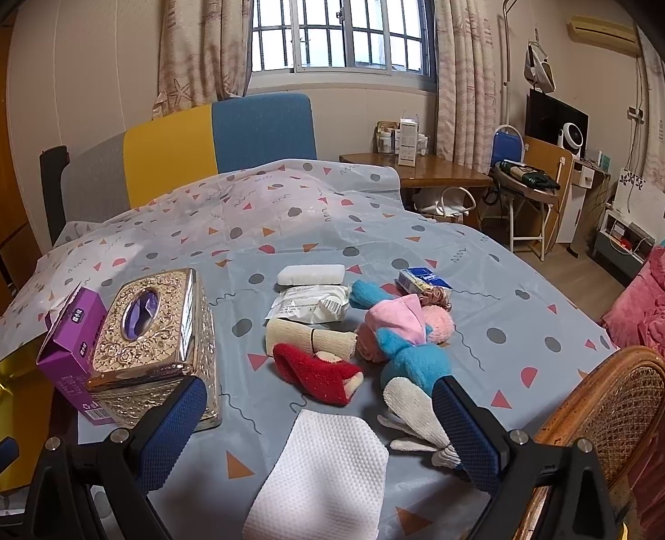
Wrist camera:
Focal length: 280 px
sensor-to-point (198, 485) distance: 17.5 centimeters.
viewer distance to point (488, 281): 44.2 centimeters.
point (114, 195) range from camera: 82.4 centimeters.
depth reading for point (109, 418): 20.8 centimeters.
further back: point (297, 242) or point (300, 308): Point (297, 242).
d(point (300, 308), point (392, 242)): 27.5 centimeters.
